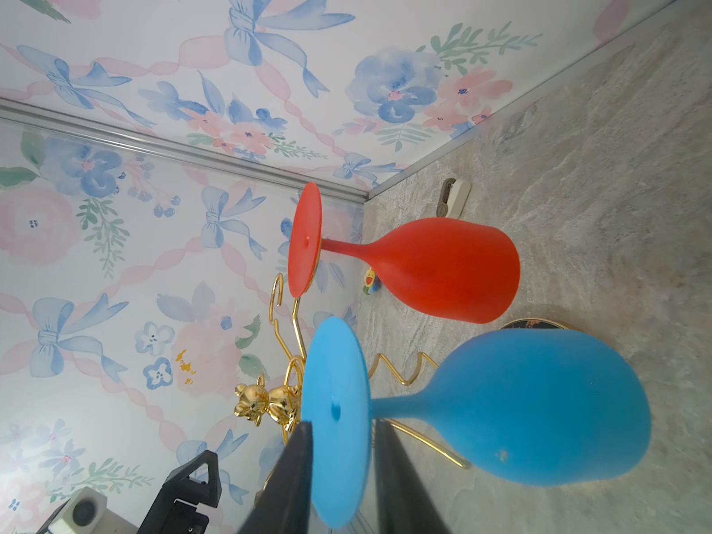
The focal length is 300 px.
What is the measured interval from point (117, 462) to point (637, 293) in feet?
2.909

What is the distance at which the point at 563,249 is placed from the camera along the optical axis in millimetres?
351

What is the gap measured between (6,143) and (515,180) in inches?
36.59

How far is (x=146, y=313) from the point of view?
635mm

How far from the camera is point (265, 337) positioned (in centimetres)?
74.9

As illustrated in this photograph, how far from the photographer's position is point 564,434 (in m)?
0.145

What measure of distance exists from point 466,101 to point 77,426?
90.3 centimetres

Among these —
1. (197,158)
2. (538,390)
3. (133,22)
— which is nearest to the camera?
(538,390)

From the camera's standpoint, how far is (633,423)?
0.520 feet

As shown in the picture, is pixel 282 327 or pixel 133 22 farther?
pixel 282 327

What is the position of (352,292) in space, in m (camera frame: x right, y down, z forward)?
(-0.014, 0.069, 0.867)

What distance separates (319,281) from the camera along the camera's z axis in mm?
827

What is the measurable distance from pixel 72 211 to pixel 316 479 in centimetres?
76.6

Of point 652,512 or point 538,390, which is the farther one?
point 652,512

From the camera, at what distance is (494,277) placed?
0.231 metres

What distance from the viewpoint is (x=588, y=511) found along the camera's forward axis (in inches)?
11.79

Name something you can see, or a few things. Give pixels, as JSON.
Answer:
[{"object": "red wine glass", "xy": [438, 270]}]

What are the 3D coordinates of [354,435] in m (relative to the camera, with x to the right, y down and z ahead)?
(-0.001, 0.058, 0.110)
